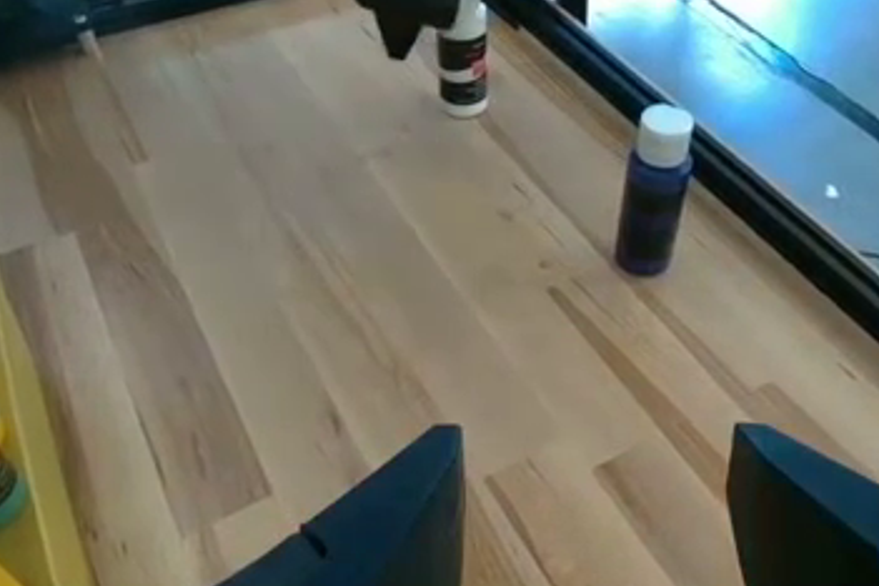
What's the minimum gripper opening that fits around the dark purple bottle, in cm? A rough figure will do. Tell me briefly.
Best guess: 3 cm.

